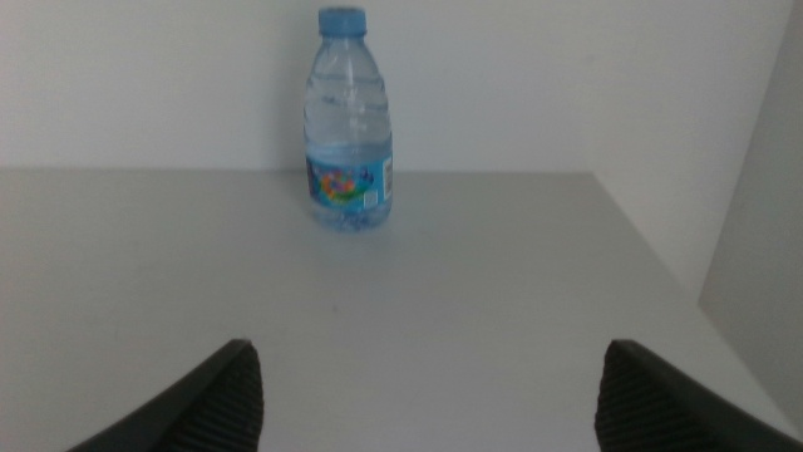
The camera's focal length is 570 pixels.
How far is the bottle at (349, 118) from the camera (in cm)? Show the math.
Actual span ≈ 6.0 cm
Endpoints: (305, 121), (387, 117)
Apparent span = √((387 − 305)² + (121 − 117)²) = 82 px
Depth = focal length × actual span ÷ apparent span = 570 × 6.0 ÷ 82 = 41.7 cm
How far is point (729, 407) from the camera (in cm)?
8.8
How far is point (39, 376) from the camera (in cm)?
30.3
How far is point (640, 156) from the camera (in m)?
0.56
